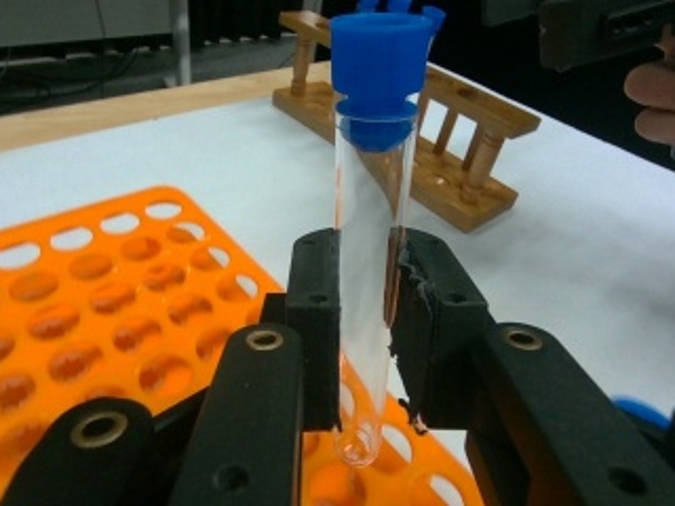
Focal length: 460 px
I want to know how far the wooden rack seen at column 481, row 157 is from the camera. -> ~12.7 inches
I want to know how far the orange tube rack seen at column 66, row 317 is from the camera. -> ~6.8 inches
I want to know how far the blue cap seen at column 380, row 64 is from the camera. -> ~2.5 inches
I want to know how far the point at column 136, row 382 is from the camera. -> ~6.2 inches
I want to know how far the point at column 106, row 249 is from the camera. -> ~7.9 inches
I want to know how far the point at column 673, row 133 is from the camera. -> ~9.4 inches
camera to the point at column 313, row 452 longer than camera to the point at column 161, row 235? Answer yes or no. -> no
